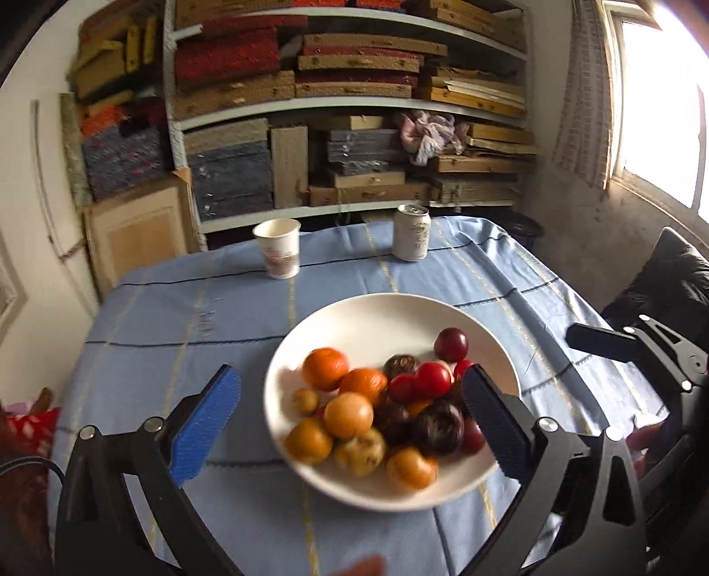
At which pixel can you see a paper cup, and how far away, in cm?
(278, 247), 39.1 cm

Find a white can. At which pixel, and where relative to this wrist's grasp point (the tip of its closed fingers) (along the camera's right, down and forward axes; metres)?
(411,233), offset (0.100, -0.132, 0.304)

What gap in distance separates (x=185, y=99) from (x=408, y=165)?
1101 mm

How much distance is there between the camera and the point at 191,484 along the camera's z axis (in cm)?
17.3

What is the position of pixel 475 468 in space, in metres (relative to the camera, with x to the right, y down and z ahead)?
(0.101, 0.143, 0.171)

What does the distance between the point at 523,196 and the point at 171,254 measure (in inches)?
79.66

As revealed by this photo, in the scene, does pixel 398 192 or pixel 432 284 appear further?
pixel 398 192

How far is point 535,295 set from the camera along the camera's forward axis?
1.243ft

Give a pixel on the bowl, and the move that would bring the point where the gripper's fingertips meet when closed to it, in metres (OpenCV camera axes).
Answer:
(390, 310), offset (0.049, -0.013, 0.202)

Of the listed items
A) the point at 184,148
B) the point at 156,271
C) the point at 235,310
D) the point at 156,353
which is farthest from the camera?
the point at 184,148

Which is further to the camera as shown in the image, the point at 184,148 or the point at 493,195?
the point at 493,195

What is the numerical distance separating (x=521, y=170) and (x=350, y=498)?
5.540 feet

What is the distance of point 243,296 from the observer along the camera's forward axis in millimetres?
396

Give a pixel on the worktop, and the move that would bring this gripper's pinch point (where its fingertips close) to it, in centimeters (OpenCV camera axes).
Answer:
(177,310), offset (-27.2, -0.7, 23.5)

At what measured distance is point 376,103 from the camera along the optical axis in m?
1.01

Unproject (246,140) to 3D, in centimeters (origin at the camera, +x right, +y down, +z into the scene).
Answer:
(-46.3, -67.1, 101.0)

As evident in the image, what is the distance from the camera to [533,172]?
1281 mm

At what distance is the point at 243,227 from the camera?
1246 mm

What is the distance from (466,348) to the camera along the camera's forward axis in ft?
0.85

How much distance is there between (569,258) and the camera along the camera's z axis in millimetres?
1193

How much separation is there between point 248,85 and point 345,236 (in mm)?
900
